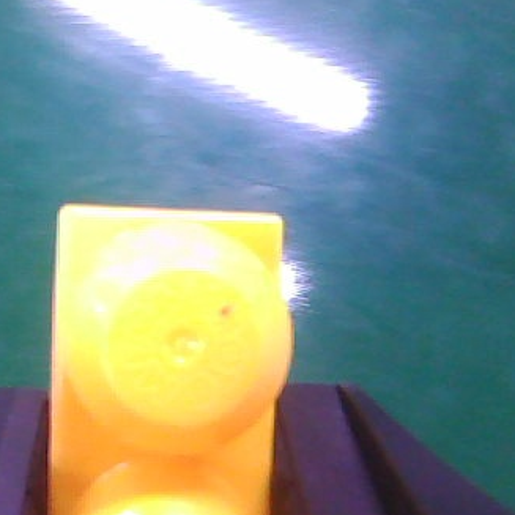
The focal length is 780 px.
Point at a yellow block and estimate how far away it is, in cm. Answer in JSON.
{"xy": [170, 312], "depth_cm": 9.1}
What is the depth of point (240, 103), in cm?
33.7
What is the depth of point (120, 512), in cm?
9.6
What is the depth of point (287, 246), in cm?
31.7
